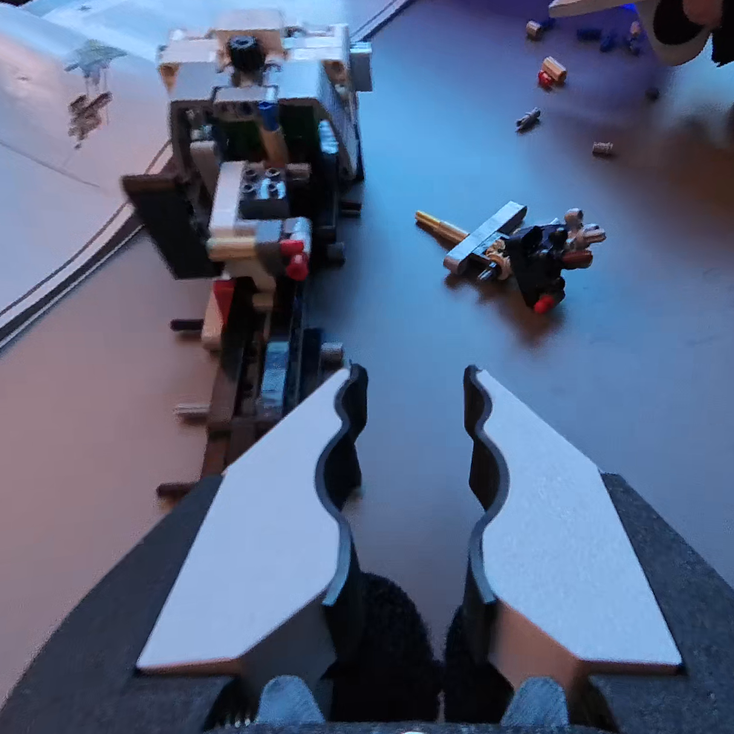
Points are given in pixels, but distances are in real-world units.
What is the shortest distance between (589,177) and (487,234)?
0.255 feet

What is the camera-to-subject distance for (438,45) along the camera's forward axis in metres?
0.333

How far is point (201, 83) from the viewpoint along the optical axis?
0.199m

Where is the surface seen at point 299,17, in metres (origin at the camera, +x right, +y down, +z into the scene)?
(-0.039, -0.221, 0.354)

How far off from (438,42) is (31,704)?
378 mm

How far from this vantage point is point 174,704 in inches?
2.22

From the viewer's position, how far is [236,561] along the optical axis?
0.076 metres

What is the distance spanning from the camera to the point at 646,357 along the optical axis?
19.1cm

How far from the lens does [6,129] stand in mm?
289

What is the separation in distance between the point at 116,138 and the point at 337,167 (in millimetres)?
120

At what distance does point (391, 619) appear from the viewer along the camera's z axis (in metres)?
0.146

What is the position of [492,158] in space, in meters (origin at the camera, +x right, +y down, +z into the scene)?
(0.069, -0.108, 0.268)

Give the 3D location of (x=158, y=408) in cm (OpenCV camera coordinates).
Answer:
(-7.9, 1.8, 19.8)

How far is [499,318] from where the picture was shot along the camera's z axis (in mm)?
209

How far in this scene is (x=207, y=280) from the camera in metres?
0.235
